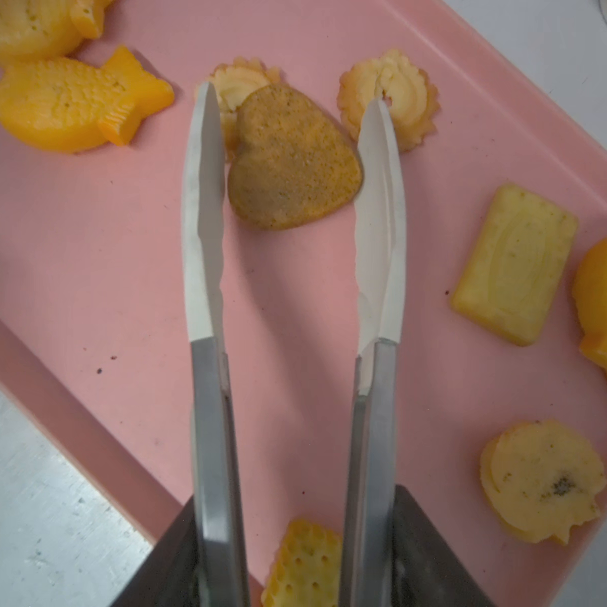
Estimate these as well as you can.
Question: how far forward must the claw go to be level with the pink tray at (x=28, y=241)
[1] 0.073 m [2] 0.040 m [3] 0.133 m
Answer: [1]

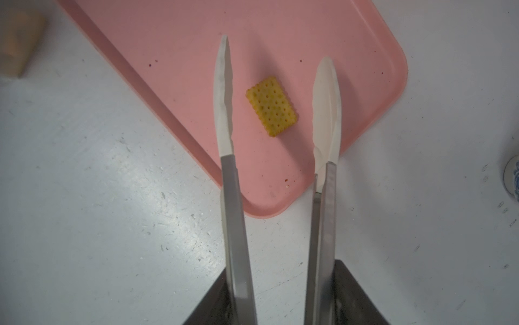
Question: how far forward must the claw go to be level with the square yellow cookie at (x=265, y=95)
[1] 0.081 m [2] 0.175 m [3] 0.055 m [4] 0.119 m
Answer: [4]

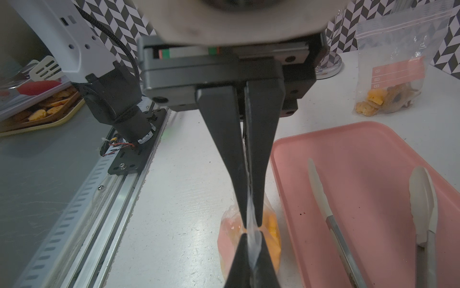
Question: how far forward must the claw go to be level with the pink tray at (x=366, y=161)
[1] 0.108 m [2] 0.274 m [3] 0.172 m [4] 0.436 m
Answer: [3]

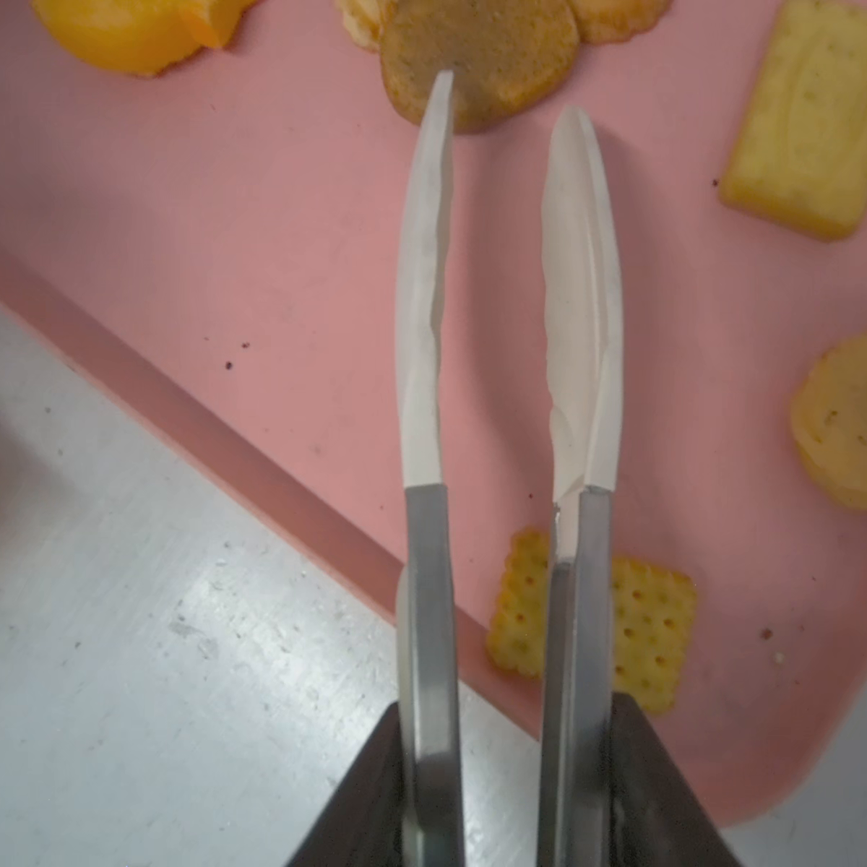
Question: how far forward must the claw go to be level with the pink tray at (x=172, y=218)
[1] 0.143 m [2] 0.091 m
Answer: [2]

